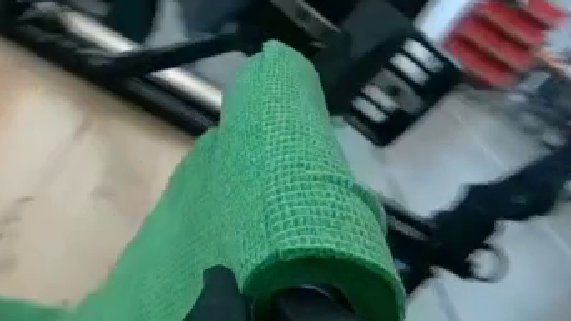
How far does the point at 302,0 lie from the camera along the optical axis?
0.27 m

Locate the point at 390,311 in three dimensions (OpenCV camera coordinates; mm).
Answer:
(19, 28, 102)

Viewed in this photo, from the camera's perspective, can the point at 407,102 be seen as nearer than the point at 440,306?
Yes

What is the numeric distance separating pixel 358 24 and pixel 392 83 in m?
0.04

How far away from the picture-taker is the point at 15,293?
0.980 ft

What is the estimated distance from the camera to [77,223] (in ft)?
1.25

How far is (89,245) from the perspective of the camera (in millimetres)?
370

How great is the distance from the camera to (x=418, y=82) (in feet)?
0.92

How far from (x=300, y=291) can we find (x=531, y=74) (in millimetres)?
5615

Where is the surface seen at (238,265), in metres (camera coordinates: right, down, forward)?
(-0.009, 0.020, 0.099)

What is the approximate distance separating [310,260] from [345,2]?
0.664 ft

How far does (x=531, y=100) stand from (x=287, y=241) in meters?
5.59

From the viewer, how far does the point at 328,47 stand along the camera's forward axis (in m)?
0.25

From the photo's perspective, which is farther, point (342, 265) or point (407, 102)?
point (407, 102)

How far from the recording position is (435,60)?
274mm

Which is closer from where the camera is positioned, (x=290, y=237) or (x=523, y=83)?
(x=290, y=237)

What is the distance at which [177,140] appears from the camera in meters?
0.58
